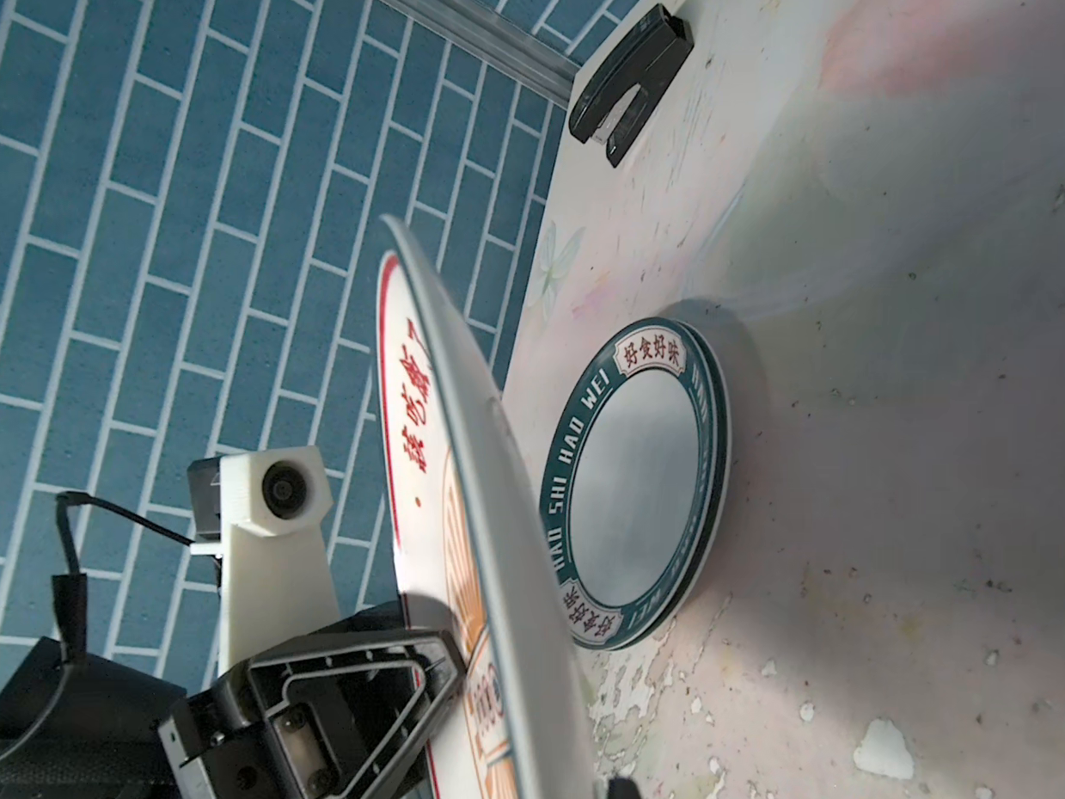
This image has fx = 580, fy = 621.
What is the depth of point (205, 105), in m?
0.54
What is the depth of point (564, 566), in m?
0.39
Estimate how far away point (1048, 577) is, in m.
0.17
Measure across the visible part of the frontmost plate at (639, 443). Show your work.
Physical size ≈ 17.2 cm
Edge pixels: (606, 648), (660, 318)
Size in pixels = √((660 - 606)² + (648 - 318)²) = 334 px
